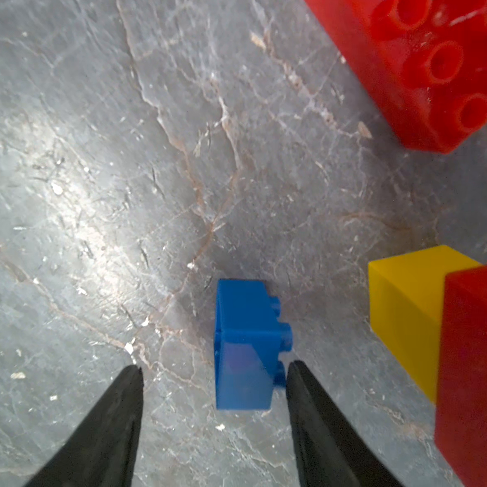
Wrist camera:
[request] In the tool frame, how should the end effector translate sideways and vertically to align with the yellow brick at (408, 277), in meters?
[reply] right: 0.070 and up: 0.028
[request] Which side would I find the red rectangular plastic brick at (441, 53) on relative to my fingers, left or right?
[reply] right
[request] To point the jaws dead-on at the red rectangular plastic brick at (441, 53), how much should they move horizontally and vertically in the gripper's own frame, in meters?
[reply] right: 0.060 and up: 0.094
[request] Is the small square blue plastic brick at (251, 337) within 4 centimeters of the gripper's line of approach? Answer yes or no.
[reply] Yes
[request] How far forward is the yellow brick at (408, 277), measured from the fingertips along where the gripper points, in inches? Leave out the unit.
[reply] 0.8
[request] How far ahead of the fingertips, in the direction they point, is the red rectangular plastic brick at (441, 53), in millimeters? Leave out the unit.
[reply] 24
